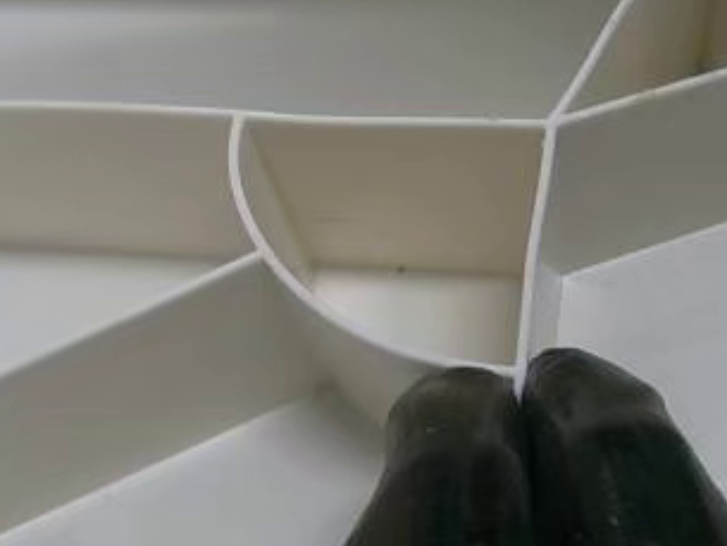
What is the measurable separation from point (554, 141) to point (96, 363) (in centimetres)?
6.2

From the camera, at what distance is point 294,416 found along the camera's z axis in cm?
13.6

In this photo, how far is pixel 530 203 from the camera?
0.125m

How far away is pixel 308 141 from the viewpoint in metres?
0.124

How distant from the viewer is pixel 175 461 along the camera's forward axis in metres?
0.138

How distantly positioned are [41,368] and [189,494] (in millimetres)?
28

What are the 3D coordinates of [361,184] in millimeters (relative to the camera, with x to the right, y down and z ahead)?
(0, -11, 128)

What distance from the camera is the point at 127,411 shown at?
0.424 feet

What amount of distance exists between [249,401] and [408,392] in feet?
0.179

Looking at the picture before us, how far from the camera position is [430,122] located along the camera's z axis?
0.385 feet

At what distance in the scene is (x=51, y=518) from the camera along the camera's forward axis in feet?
0.455

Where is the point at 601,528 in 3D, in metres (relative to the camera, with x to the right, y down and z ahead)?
(0.016, 0.017, 0.064)

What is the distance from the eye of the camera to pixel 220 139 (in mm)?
131

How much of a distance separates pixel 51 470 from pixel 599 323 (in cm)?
7.7

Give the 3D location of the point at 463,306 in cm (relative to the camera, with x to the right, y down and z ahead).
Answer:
(1.4, 0.5, 13.7)

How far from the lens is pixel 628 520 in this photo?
6.4cm
